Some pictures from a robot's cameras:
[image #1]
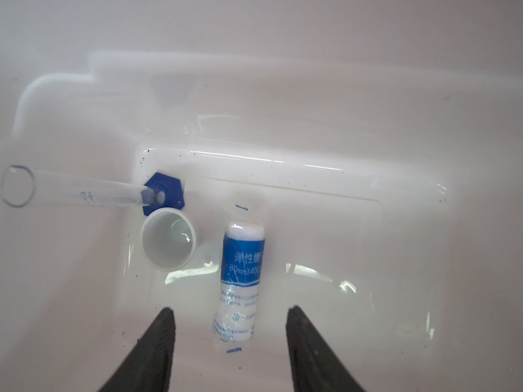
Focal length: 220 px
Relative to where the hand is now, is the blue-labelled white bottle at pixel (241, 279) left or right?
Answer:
Right.
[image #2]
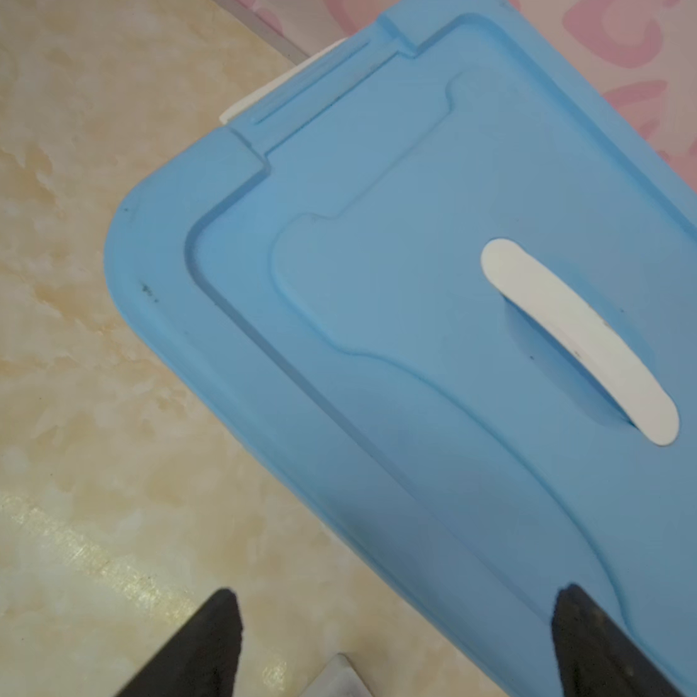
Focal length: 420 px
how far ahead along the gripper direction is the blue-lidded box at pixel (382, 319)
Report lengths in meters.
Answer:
Approximately 0.091 meters.
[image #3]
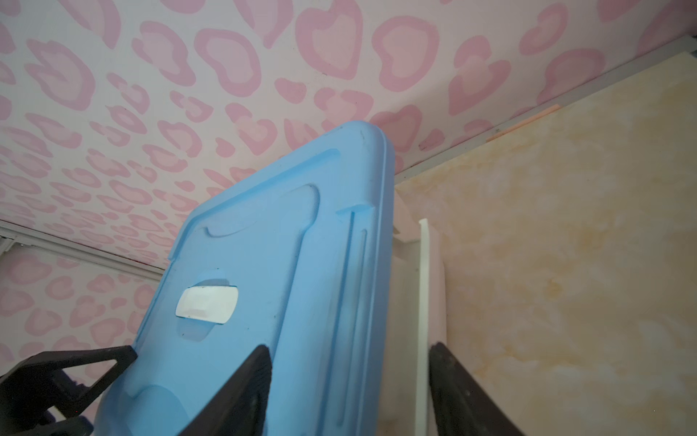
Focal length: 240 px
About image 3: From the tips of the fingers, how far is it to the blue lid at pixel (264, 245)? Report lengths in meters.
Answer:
Approximately 0.105 meters.
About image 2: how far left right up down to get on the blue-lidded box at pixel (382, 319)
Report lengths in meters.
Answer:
Left: 0.002 meters and up: 0.031 meters.
